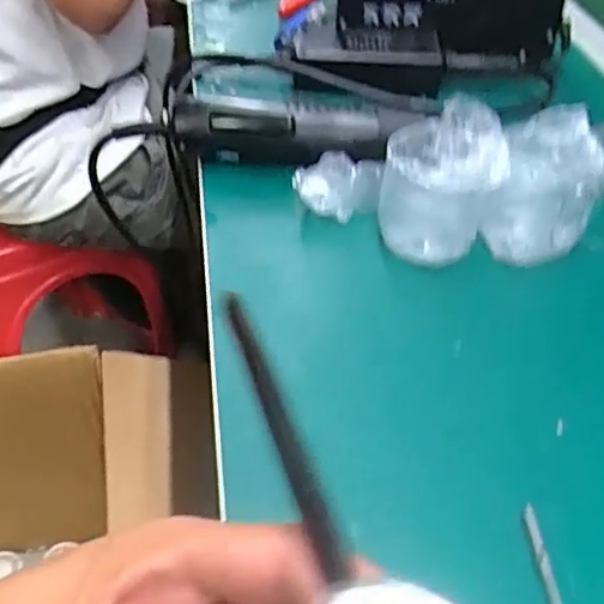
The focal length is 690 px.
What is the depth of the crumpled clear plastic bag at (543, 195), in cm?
39.5
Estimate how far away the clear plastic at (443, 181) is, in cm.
38.7
